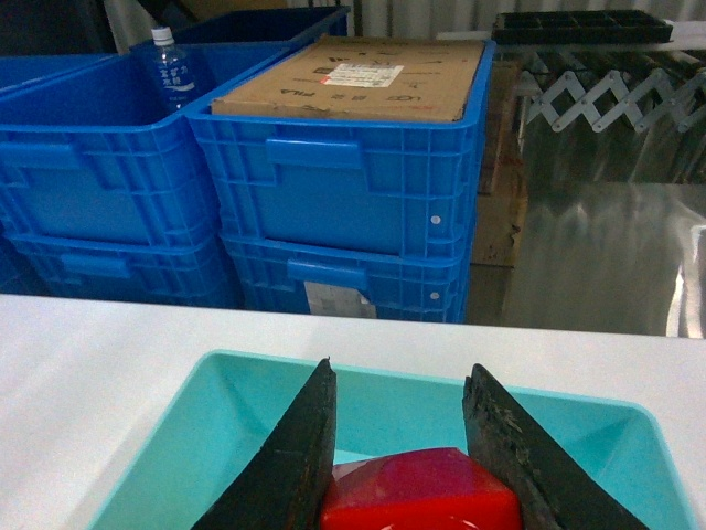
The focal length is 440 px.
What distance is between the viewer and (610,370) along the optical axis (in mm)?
432

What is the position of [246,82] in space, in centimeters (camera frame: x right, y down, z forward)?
(-14.8, -25.4, 57.1)

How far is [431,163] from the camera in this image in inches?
17.27

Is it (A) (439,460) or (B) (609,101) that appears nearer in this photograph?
(A) (439,460)

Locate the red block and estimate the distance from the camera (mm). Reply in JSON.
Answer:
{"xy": [425, 490], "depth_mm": 72}

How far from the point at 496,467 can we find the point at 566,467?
0.044 feet

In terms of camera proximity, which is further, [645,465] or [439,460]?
[645,465]

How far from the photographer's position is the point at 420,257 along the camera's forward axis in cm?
50.5

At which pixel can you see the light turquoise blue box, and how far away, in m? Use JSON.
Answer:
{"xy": [211, 424], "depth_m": 0.338}

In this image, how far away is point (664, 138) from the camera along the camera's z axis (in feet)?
5.769

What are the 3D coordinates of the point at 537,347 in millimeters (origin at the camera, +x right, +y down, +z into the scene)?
(186, 73, 460)

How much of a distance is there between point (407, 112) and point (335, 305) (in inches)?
10.27

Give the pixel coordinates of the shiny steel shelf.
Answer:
[601,244]

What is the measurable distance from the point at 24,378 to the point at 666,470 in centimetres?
57.8

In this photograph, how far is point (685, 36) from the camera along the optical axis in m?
1.205

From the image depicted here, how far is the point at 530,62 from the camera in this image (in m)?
1.225

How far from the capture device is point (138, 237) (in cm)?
56.0

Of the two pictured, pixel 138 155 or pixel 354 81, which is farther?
pixel 354 81

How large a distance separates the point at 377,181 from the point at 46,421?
404mm

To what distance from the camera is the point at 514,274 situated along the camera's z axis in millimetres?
998
